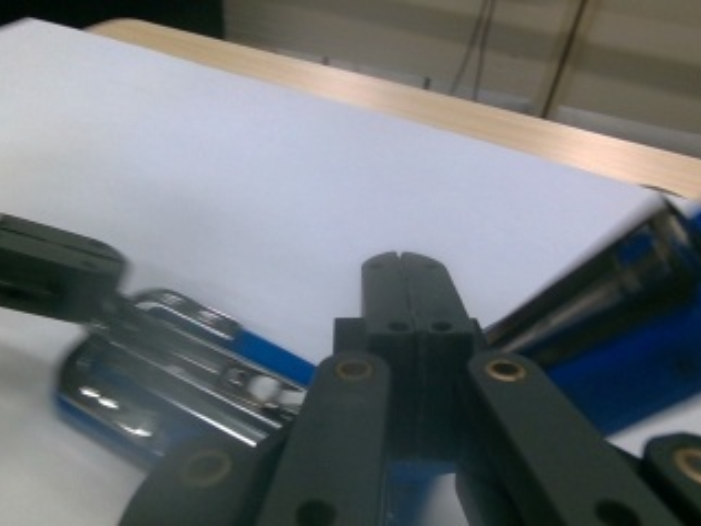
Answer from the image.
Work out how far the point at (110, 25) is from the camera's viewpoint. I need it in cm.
49.4
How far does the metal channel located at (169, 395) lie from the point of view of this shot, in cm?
15.0
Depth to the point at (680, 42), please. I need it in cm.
114.4
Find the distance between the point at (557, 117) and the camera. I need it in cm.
135.6
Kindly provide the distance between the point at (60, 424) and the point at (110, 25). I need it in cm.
47.1
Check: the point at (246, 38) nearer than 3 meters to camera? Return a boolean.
true
